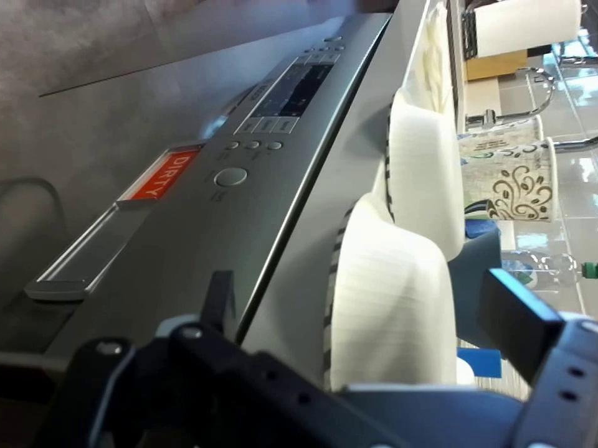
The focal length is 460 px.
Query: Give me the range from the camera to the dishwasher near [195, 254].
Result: 243 mm
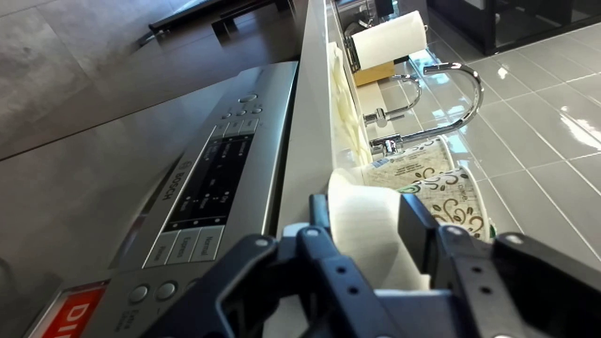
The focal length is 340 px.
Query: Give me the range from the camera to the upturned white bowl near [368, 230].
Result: 184 mm
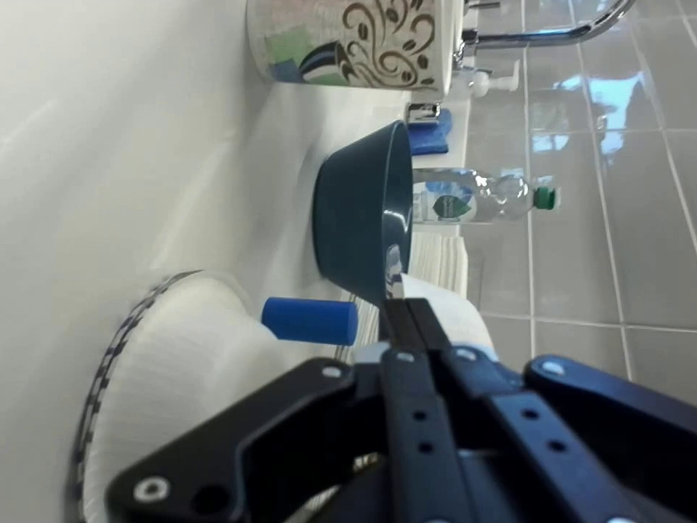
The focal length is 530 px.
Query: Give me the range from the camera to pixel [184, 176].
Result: 259 mm
